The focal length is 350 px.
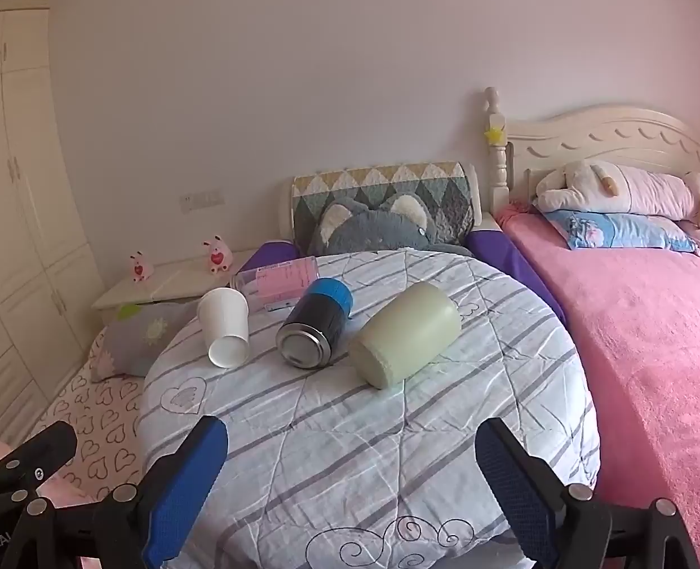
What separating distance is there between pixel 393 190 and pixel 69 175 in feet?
6.32

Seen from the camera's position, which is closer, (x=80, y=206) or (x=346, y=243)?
(x=346, y=243)

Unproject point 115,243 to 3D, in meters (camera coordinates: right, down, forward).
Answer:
(-1.375, -0.284, 1.709)

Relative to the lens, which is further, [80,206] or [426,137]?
[80,206]

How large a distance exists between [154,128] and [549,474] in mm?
1864

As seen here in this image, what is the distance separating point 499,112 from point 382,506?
1.35 m

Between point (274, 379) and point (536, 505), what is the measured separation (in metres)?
0.34

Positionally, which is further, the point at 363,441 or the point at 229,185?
the point at 229,185

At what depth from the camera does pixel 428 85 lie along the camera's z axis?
1.18m

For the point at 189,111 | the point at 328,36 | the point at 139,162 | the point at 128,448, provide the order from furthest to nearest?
1. the point at 139,162
2. the point at 189,111
3. the point at 328,36
4. the point at 128,448

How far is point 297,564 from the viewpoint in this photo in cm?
19.3

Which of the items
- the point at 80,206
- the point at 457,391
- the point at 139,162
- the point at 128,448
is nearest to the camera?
the point at 457,391

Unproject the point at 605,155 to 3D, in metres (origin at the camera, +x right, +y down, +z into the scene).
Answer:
(1.064, -0.584, 1.104)

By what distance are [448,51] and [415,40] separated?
131mm

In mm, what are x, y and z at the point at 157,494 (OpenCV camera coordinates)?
(-49, 51, 65)

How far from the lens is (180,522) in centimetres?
6.8

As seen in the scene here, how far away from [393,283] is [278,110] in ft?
3.68

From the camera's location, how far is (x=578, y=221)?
97.2cm

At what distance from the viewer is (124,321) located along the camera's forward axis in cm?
121.1

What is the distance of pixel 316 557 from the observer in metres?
0.19

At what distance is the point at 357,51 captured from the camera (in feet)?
3.80

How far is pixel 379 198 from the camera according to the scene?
4.011 ft

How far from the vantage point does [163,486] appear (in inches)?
2.70
